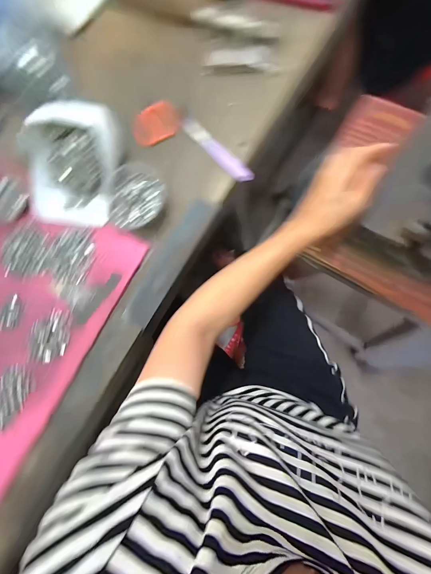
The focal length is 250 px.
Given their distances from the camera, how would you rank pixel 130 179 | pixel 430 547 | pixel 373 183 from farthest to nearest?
pixel 130 179 > pixel 373 183 > pixel 430 547

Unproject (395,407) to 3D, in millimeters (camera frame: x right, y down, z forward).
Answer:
(719, 483, 983)

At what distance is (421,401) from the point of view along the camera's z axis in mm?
957

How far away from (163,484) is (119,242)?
36.0 cm

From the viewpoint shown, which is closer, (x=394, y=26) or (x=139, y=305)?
(x=139, y=305)

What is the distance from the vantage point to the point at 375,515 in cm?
20.6

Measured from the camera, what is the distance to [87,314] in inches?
17.32

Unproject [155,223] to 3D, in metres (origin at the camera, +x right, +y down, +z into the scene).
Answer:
(-0.104, -0.112, 0.429)

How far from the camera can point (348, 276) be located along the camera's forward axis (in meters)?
0.433

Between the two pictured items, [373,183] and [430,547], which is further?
[373,183]

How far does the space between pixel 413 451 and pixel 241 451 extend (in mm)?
1130

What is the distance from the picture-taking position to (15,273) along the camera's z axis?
452mm

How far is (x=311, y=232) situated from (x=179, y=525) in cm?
32.6

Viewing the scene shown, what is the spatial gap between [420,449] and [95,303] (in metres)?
1.258

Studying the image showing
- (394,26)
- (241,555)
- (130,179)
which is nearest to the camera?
(241,555)

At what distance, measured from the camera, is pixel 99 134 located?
1.278ft

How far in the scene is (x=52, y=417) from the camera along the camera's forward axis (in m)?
0.436

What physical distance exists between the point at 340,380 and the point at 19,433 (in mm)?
715

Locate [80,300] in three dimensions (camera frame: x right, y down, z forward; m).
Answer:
(-0.242, 0.024, 0.441)

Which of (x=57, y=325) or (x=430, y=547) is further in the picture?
(x=57, y=325)

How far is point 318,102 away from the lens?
947 mm

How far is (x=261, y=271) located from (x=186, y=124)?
12.65 inches

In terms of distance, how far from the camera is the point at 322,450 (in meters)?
0.255
